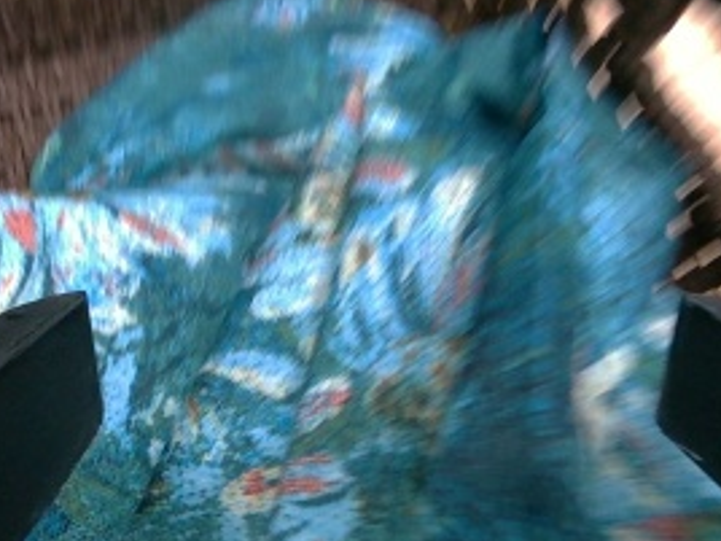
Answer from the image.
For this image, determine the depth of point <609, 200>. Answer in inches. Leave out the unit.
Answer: 5.5
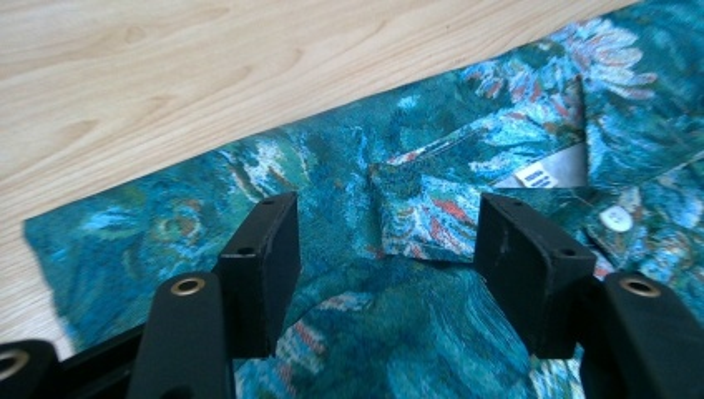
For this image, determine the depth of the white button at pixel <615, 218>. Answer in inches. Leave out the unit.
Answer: 6.0
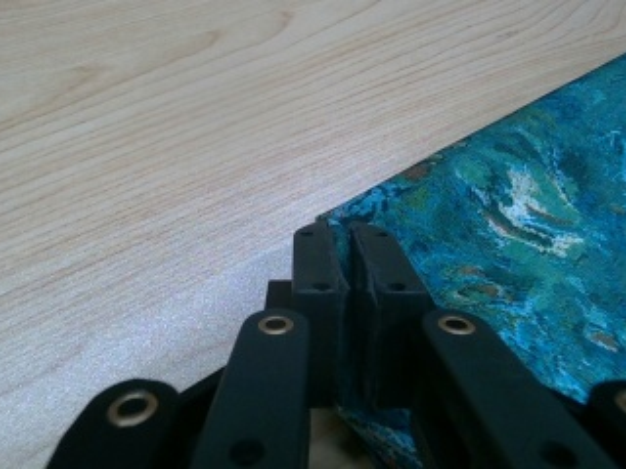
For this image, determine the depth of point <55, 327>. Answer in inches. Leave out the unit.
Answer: 3.9
